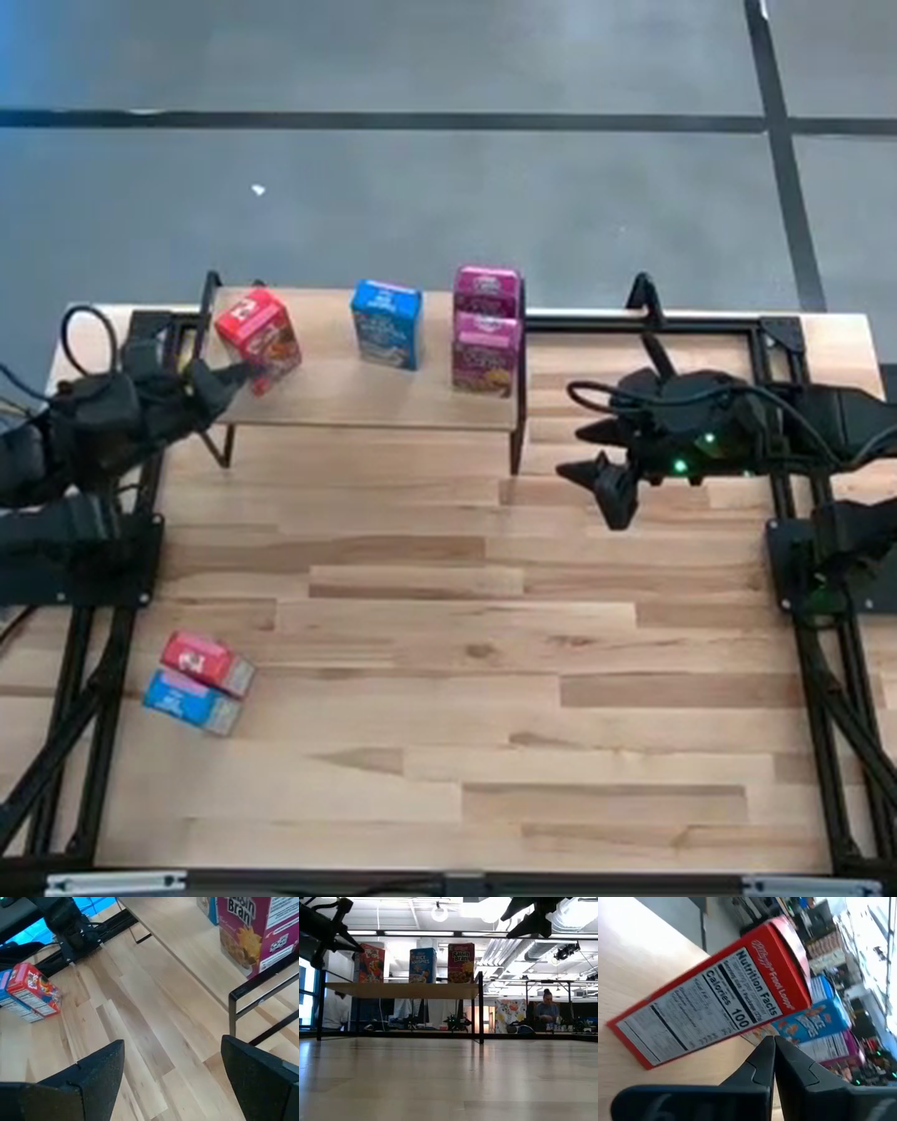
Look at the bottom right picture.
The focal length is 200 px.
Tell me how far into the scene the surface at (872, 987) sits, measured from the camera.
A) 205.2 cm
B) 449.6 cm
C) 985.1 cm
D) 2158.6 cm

B

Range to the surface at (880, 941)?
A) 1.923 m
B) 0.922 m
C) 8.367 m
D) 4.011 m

D

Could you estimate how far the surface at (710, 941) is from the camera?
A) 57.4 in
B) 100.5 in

B

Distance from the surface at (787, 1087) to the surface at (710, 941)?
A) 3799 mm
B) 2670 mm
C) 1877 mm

B

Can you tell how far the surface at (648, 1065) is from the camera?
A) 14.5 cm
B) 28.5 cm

A

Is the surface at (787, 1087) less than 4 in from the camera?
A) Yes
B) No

A

